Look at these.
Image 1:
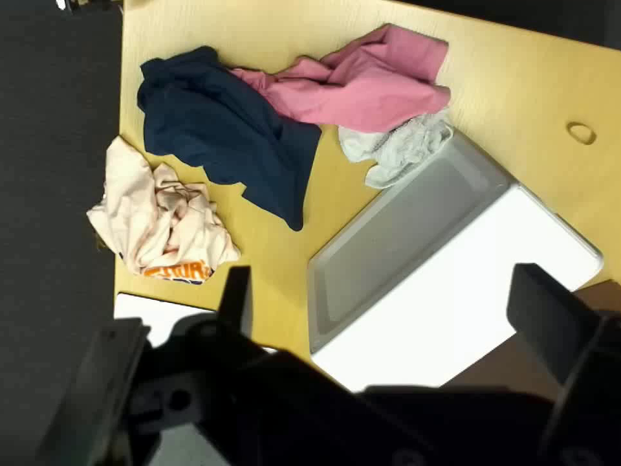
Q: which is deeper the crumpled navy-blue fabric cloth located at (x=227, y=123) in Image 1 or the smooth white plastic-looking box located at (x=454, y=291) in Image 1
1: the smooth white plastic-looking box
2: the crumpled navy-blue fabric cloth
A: 2
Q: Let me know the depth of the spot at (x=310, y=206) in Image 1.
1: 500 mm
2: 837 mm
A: 2
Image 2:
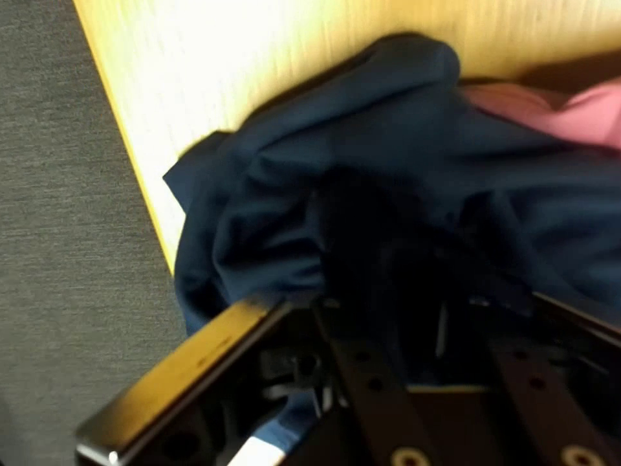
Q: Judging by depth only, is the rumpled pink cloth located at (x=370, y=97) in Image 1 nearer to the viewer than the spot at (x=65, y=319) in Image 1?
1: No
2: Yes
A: 2
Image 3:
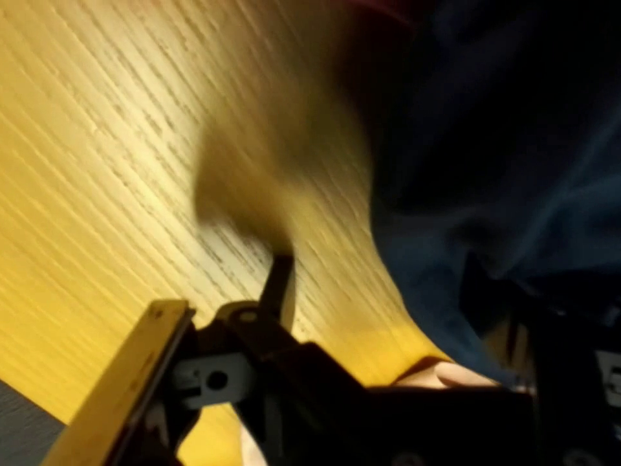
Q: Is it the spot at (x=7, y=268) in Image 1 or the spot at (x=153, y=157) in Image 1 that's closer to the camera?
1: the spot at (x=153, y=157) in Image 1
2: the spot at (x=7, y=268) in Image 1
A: 1
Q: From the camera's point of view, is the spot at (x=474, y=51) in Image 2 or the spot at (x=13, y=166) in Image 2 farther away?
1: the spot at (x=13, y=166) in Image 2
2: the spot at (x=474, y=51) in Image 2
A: 1
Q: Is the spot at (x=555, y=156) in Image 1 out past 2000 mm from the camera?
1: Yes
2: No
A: 2
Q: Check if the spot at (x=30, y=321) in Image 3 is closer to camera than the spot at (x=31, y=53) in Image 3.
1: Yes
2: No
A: 2
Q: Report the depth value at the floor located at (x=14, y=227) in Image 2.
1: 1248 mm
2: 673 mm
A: 1
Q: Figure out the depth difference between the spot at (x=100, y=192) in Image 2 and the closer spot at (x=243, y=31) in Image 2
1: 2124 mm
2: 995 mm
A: 2
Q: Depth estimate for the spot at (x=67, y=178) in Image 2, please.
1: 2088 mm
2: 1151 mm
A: 2
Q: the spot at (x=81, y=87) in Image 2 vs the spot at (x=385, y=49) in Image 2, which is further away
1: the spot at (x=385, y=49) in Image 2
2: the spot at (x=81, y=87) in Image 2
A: 2
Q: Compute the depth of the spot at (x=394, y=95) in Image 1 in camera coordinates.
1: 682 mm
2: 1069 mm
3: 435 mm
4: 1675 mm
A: 1
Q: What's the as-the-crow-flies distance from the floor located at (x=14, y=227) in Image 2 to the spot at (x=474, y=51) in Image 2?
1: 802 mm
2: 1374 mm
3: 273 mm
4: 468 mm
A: 2
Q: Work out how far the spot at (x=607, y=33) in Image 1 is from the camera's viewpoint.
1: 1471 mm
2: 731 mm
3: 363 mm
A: 1
